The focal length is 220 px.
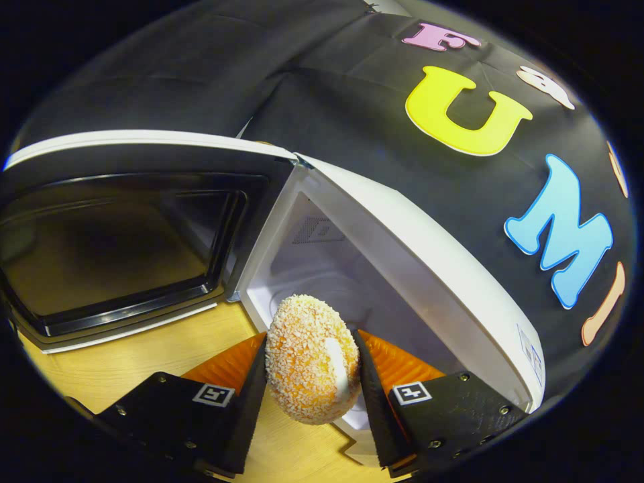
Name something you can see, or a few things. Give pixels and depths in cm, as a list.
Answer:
- crumb-coated doughnut (310, 359): 9.7 cm
- white microwave (390, 262): 12.9 cm

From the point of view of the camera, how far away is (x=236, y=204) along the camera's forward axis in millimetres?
178

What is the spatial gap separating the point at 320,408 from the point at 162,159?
182 millimetres

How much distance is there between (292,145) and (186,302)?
649 millimetres

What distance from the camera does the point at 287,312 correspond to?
123mm

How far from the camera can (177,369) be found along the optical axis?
0.172m

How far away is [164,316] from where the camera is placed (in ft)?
0.647

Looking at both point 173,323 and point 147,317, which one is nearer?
point 147,317

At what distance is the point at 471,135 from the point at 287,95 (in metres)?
0.634

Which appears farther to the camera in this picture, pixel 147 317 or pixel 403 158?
pixel 403 158

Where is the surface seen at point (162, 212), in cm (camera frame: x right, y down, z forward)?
(-11.7, -2.5, 12.6)

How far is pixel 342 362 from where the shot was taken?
0.098 meters

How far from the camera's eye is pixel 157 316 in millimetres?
188

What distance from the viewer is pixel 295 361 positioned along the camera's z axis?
0.097 m

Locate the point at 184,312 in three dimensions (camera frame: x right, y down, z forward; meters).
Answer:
(-0.179, 0.106, 0.225)

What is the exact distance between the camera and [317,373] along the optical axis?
0.091 m

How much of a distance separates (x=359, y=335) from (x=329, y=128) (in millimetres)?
675

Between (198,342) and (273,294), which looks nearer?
(198,342)
